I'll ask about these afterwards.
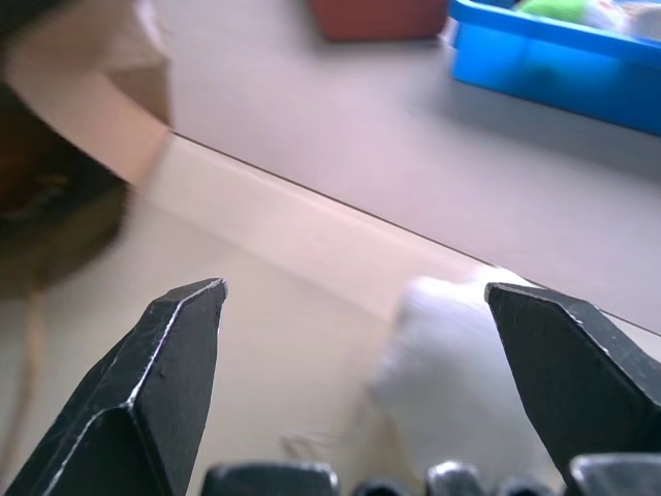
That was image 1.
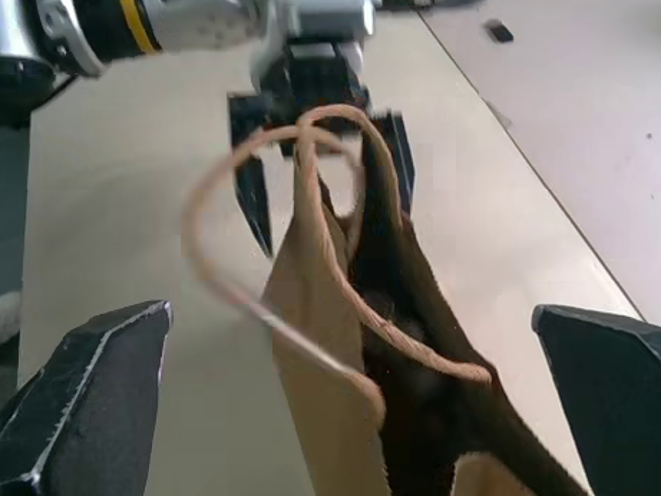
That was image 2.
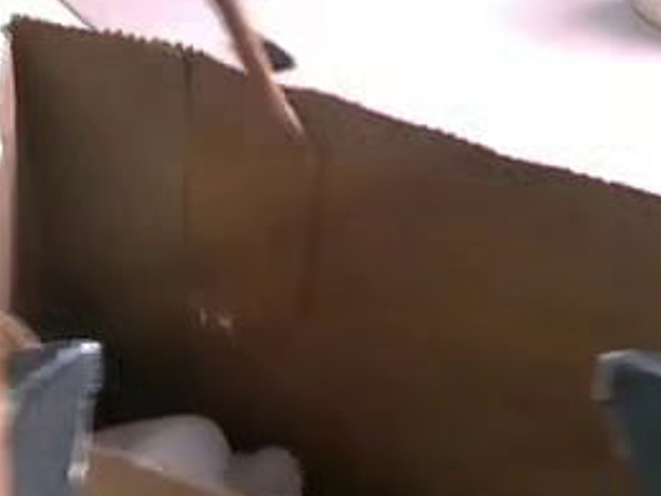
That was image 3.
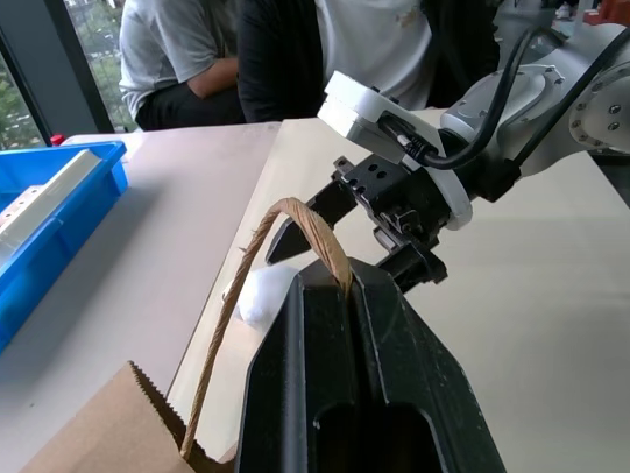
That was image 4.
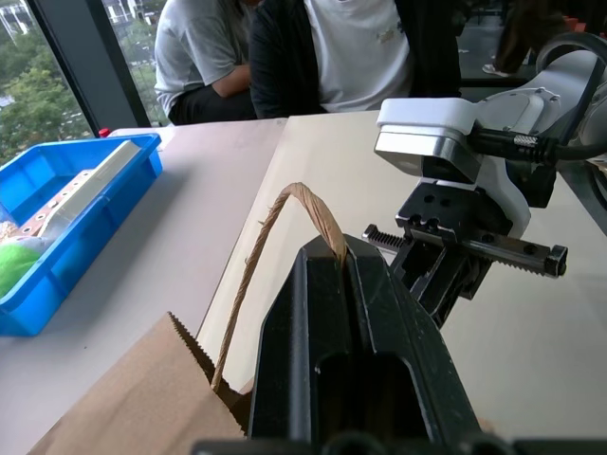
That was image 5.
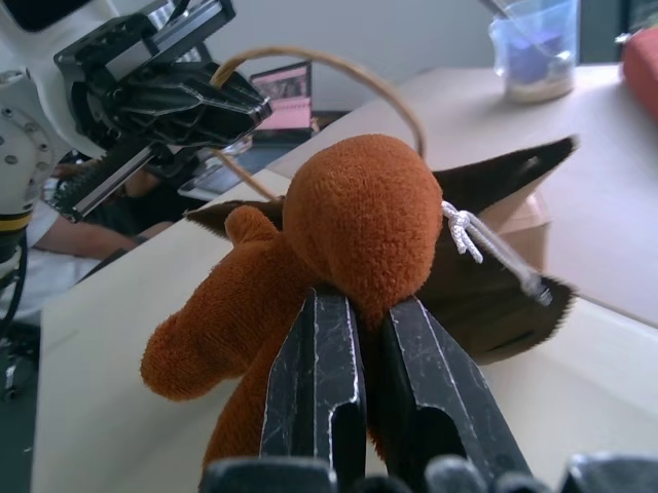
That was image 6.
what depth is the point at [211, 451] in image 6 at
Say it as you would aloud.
Nine centimetres.
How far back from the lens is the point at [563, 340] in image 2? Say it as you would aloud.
Ten centimetres.
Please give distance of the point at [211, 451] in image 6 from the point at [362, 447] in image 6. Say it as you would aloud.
Five centimetres.
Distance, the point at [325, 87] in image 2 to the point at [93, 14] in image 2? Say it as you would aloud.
Fifteen centimetres.
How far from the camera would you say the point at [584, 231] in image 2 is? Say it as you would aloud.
Forty centimetres.
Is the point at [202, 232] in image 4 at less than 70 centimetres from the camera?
Yes.
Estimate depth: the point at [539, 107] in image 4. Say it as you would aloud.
Twenty-six centimetres.
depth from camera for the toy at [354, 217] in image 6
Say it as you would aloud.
Eight centimetres.
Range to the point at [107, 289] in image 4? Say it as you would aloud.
Forty-four centimetres.
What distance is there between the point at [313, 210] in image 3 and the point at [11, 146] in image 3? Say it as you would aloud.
Six centimetres.
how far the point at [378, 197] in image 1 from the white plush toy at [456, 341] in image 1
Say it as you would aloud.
Thirteen centimetres.
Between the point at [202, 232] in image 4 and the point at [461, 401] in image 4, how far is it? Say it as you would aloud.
Forty-six centimetres.
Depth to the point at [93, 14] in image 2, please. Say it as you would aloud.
Thirty-three centimetres.
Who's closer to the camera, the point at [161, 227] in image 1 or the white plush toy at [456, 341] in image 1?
The white plush toy at [456, 341] in image 1.
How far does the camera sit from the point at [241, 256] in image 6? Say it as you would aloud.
Thirteen centimetres.
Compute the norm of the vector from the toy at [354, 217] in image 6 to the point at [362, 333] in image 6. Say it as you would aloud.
Two centimetres.
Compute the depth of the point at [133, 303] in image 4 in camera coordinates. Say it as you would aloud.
Forty-two centimetres.
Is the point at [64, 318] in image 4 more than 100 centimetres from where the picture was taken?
No.
